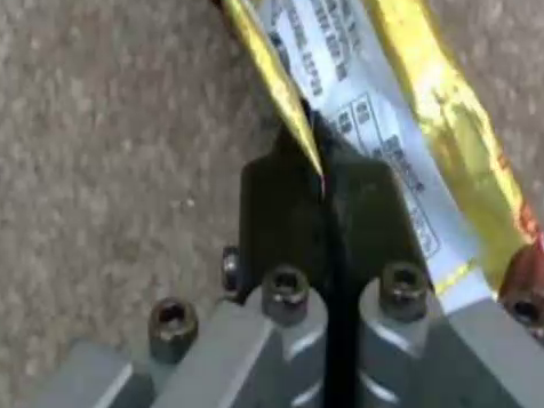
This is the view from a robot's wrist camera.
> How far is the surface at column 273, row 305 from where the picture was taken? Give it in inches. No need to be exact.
4 in
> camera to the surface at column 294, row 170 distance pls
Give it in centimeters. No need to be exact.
12 cm
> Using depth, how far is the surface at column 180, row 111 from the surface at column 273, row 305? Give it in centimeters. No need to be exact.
5 cm
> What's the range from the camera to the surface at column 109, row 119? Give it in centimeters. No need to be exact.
12 cm
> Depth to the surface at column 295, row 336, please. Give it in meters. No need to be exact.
0.09 m
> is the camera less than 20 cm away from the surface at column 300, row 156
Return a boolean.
True
